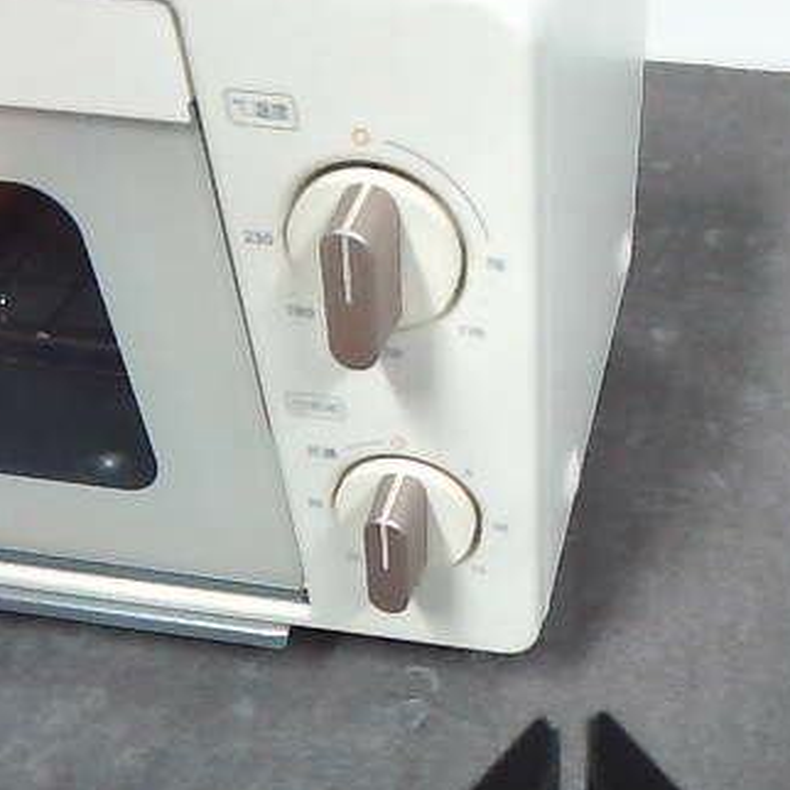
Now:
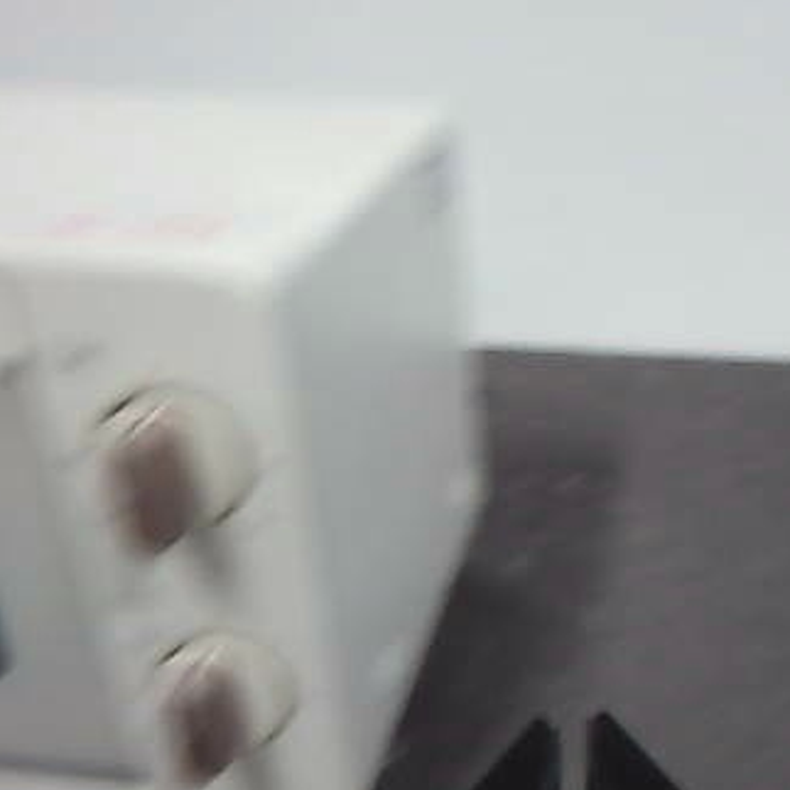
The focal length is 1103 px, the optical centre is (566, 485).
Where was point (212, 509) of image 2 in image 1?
[416, 314]
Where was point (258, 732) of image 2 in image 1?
[440, 560]
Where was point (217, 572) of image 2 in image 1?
[412, 384]
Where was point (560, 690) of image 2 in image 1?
[721, 484]
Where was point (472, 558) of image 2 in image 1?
[611, 323]
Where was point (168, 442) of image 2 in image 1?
[375, 238]
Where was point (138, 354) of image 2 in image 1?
[333, 114]
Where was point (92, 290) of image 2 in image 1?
[274, 24]
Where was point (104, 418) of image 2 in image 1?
[284, 195]
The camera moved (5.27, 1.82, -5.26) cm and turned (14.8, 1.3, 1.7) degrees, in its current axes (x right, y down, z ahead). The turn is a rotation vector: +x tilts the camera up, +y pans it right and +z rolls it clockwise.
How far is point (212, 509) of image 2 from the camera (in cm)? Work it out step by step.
In image 1: (416, 314)
Lens distortion: small
Without the rotation = (416, 314) rotated by (-14.8, -1.3, -1.7) degrees = (390, 605)
Disparity in x = 390 − 212 = 178 px
Pixels from centre = 390 − 566 = -176 px
Depth = (focal length × move right − pixels from centre × move ahead) ÷ disparity = (1103 × 5.27 − (-176) × (-5.26)) ÷ 178 = (5812.81 − 925.76) ÷ 178 = 4887.05 ÷ 178 = 27.5 cm
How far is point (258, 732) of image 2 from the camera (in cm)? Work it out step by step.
In image 1: (440, 560)
Lens distortion: small
Without the rotation = (440, 560) rotated by (-14.8, -1.3, -1.7) degrees = (414, 863)
Disparity in x = 414 − 258 = 156 px
Pixels from centre = 414 − 566 = -152 px
Depth = (focal length × move right − pixels from centre × move ahead) ÷ disparity = (1103 × 5.27 − (-152) × (-5.26)) ÷ 156 = (5812.81 − 799.52) ÷ 156 = 5013.29 ÷ 156 = 32.1 cm
